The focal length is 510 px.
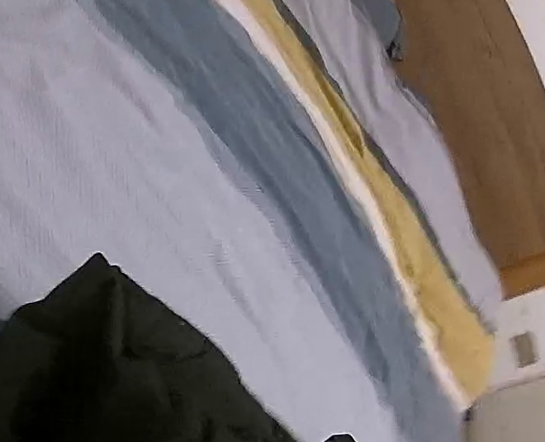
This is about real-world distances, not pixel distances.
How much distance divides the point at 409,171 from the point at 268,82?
473 mm

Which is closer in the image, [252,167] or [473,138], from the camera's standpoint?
[252,167]

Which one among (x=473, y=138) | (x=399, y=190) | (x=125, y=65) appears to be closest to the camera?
(x=125, y=65)

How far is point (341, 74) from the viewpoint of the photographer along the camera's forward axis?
3.366 feet

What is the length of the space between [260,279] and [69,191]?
0.232 m

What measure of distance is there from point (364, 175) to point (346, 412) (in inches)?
20.74

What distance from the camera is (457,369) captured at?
3.873 feet

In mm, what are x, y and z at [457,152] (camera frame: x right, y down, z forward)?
(529, -203, 1367)

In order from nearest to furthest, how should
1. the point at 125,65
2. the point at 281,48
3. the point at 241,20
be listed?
the point at 125,65
the point at 241,20
the point at 281,48

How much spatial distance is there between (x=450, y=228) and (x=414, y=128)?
25.0 cm

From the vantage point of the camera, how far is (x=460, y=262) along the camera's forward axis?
1.207 m

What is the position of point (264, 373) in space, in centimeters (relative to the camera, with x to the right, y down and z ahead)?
(-0.4, 13.9, 45.4)

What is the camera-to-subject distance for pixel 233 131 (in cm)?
57.8

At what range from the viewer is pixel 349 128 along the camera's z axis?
1.005 m

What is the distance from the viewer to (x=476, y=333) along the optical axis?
119.7 centimetres

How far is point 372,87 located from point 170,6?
1.938 ft

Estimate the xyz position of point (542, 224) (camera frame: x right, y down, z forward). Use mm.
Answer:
(838, -20, 1414)

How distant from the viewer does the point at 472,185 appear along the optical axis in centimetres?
140.2

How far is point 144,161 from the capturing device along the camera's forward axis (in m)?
0.414

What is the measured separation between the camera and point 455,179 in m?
1.242

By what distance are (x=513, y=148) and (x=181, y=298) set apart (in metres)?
1.244

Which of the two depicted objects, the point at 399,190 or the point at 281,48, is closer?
the point at 281,48

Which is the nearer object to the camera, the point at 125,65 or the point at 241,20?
the point at 125,65
